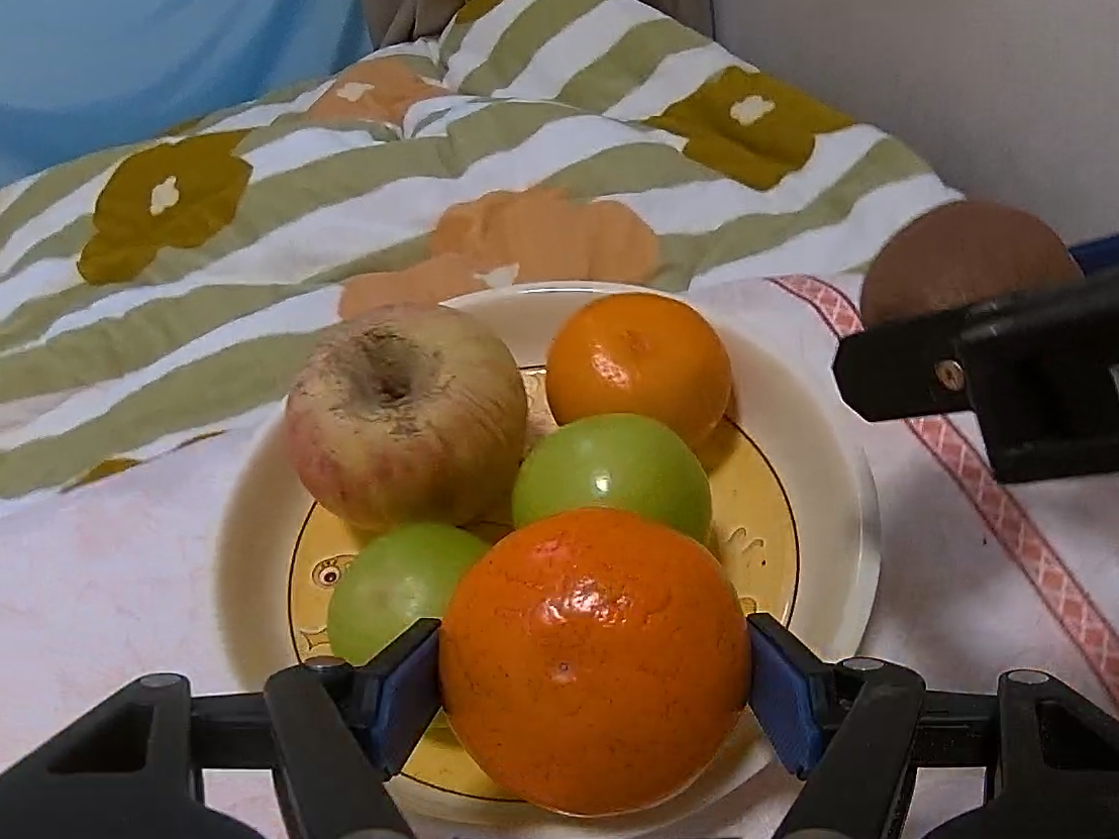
1. Which one is closer up, the striped flowered quilt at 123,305 or the apple at 404,414? Answer in a sentence.
I'd say the apple.
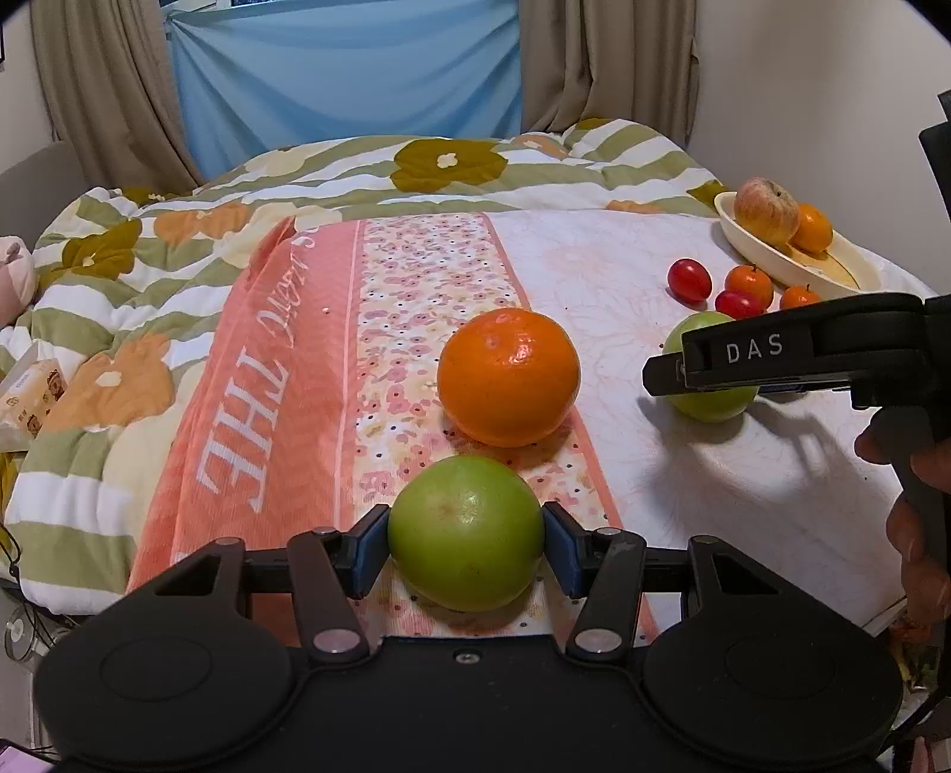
2. Which one is closer up, the orange at 510,368 or the green apple at 467,530? Answer in a sentence.
I'd say the green apple.
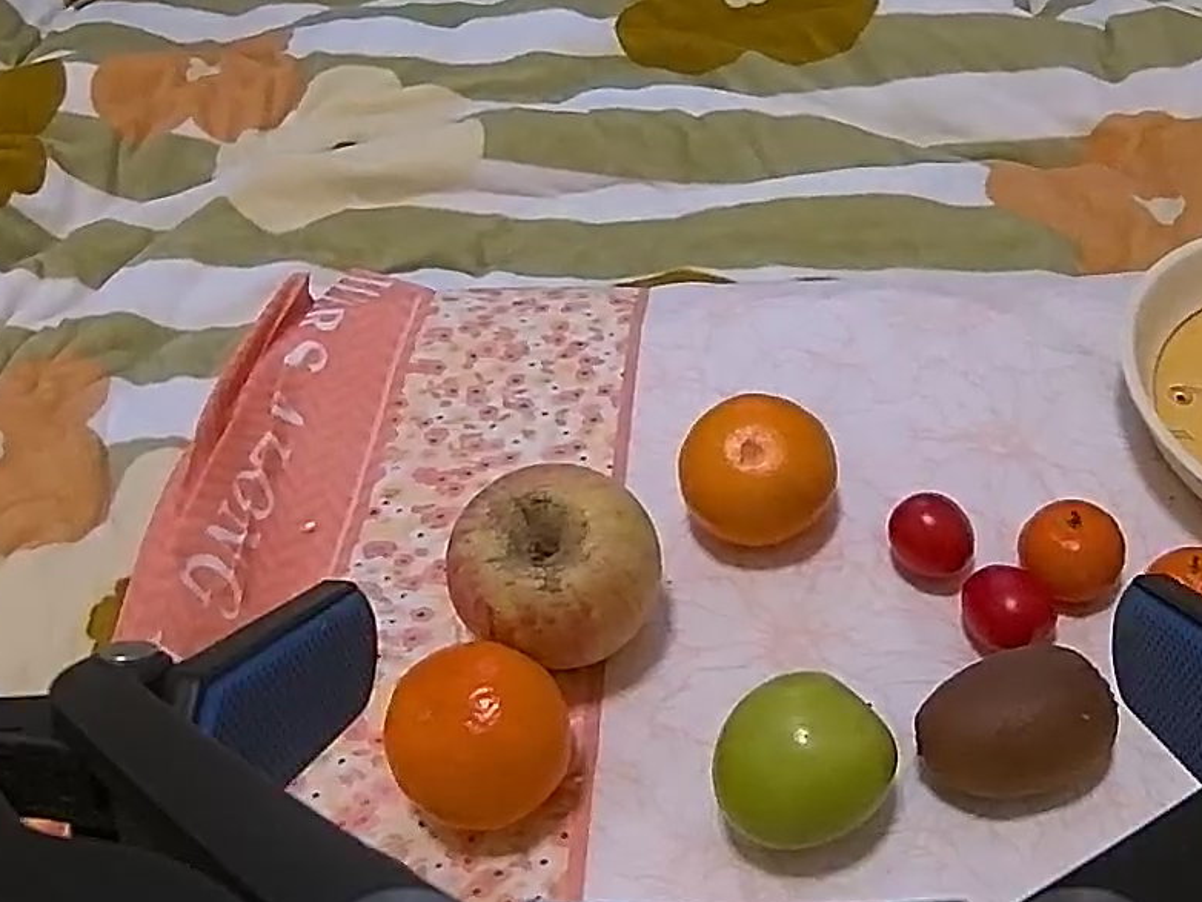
3. Which one is closer up, the flowered quilt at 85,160 or the orange at 760,458? Answer in a sentence.
I'd say the orange.
